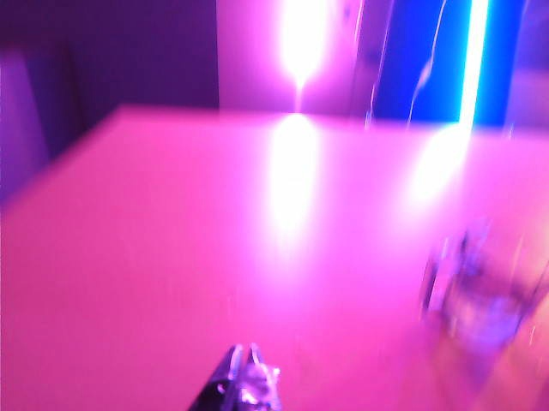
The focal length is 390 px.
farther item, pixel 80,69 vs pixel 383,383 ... pixel 80,69
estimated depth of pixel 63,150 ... 1.6 m
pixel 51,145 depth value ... 1.5 m
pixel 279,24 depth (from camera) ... 1.5 m
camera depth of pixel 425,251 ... 0.5 m
